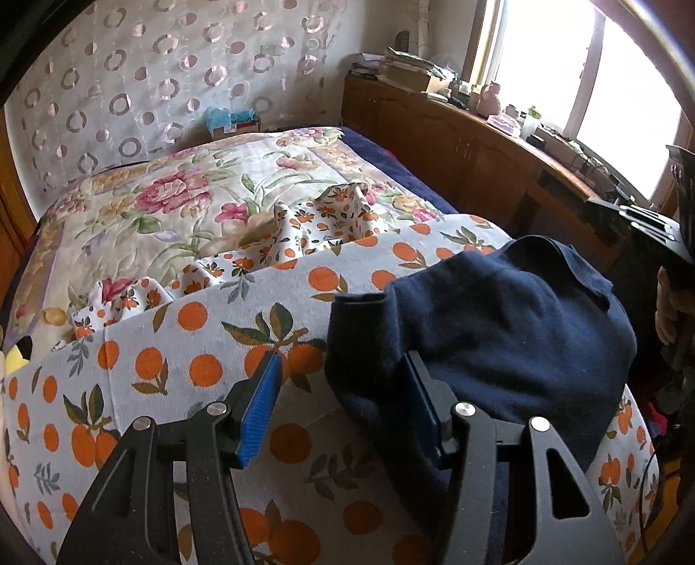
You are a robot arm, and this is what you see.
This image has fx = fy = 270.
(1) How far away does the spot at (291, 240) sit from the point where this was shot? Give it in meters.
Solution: The spot at (291, 240) sits about 0.494 meters away.
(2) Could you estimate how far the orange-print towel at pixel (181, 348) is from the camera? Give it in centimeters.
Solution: It's 13.7 centimeters away.
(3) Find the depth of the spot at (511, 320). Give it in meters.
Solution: 0.138 meters from the camera.
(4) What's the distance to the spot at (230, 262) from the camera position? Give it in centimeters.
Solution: Approximately 51.3 centimeters.
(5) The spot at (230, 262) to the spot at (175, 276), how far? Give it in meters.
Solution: Close to 0.128 meters.
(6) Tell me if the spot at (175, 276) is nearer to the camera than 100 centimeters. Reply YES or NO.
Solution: YES
